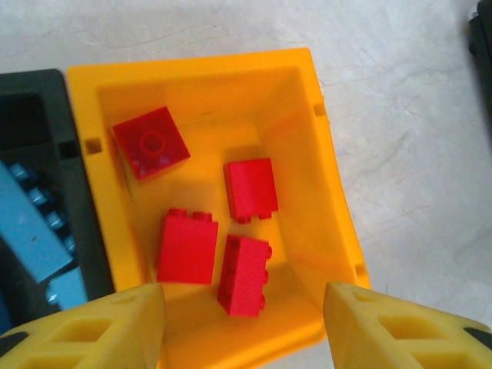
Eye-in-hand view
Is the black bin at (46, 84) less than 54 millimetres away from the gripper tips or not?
no
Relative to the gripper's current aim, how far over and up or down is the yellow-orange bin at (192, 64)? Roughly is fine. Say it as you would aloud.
twenty-four millimetres to the left and sixty-one millimetres up
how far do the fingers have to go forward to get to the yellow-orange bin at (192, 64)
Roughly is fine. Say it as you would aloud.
eighty-five millimetres
